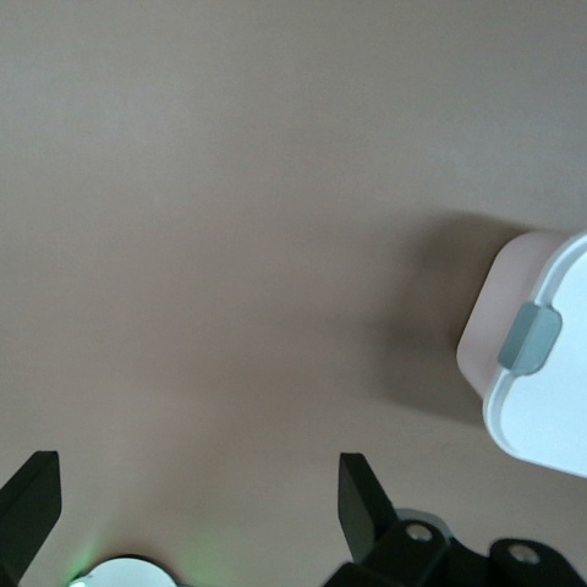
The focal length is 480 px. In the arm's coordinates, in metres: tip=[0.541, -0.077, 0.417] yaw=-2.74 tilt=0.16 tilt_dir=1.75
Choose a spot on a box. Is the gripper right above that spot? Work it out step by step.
Box: pixel (561, 380)
Spot straight below the gripper: (232, 266)
Offset right in the image ≈ 0.312 m
Offset up in the image ≈ -0.087 m
Image right, in the arm's axes = (cos(yaw), sin(yaw)) = (cos(-2.74), sin(-2.74)) = (-0.920, -0.391)
Image up, in the arm's axes = (-sin(yaw), cos(yaw)) = (0.391, -0.920)
Move = offset right × image right + offset up × image up = 0.312 × (-0.920, -0.391) + (-0.087) × (0.391, -0.920) = (-0.321, -0.042) m
Target = tip + move = (0.541, -0.077) + (-0.321, -0.042) = (0.220, -0.119) m
Distance to move = √((-0.321)² + (-0.042)²) = 0.324 m
Lined up (within 0.02 m)? 0.324 ≥ 0.02, so no
